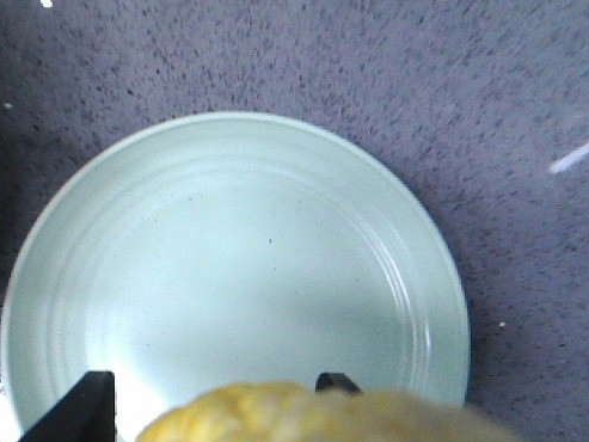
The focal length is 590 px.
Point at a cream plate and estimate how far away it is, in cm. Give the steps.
Location: (227, 247)
Opposite edges: (6, 298), (444, 244)
Apparent size = √((444 - 6)² + (298 - 244)²) = 441 px
Real size ≈ 19.0 cm
Distance from the camera = focal length · real size / apparent size = 590 · 19.0 / 441 = 25.4 cm
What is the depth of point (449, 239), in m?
0.287
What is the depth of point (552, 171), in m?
0.294
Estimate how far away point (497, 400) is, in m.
0.280
